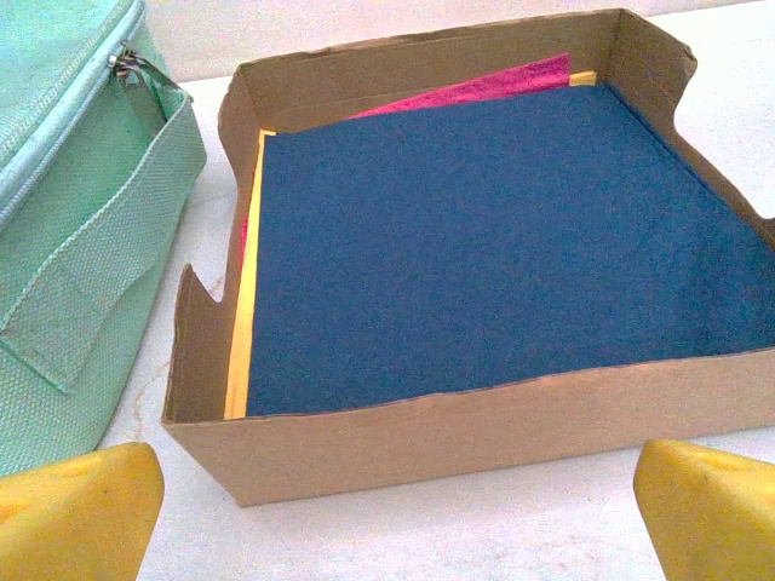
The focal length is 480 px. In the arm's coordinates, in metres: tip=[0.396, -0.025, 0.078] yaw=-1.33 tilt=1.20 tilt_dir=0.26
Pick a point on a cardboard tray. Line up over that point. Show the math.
Cardboard tray: at (273, 459)
Going straight down, the gripper lands at: (411, 556)
Error right in the picture ≈ -0.035 m
Error up in the picture ≈ 0.015 m
Picture right, in the arm's axes = (cos(yaw), sin(yaw)) = (cos(-1.33), sin(-1.33)) = (0.238, -0.971)
Picture up, in the arm's axes = (-sin(yaw), cos(yaw)) = (0.971, 0.238)
Move = error right * picture right + error up * picture up = -0.035 * (0.238, -0.971) + 0.015 * (0.971, 0.238) = (0.006, 0.038) m
Target = tip + move = (0.396, -0.025) + (0.006, 0.038) = (0.402, 0.013) m
Distance to move = sqrt(0.006^2 + 0.038^2) = 0.038 m
Lined up before the move (within 0.02 m)? 0.038 >= 0.02, so no
